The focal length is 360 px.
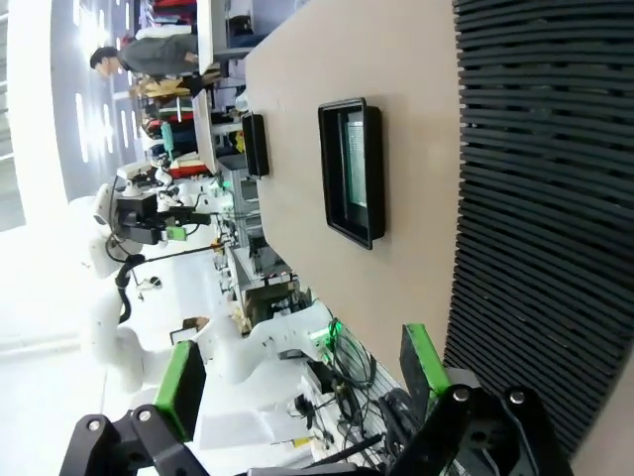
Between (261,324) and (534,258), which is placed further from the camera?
(261,324)

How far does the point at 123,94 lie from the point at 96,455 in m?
7.27

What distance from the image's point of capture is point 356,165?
0.50 m

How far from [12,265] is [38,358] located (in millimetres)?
1263

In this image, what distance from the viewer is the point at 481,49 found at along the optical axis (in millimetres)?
231

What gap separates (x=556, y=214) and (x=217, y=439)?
1318 mm

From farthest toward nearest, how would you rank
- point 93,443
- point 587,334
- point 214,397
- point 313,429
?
point 214,397 → point 313,429 → point 587,334 → point 93,443

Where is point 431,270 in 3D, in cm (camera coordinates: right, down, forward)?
(12.8, 2.7, 39.1)

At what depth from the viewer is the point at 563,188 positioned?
198mm

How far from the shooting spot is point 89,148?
4.43m

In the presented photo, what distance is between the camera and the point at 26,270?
10.825ft

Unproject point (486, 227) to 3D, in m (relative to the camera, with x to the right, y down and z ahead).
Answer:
(0.140, -0.016, 0.275)

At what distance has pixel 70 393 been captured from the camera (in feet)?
10.13

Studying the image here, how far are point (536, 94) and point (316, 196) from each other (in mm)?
501

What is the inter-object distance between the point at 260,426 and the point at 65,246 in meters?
3.60

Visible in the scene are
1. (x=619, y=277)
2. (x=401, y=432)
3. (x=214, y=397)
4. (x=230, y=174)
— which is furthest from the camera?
(x=214, y=397)

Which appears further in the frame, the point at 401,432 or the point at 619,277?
the point at 401,432

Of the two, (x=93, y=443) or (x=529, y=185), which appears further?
(x=529, y=185)

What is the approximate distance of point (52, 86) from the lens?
9.697 ft

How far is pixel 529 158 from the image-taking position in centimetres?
21.9

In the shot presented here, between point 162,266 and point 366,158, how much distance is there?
108.94 inches

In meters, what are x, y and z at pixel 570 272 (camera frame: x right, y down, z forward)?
(0.174, 0.018, 0.205)

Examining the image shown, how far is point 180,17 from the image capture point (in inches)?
157.71
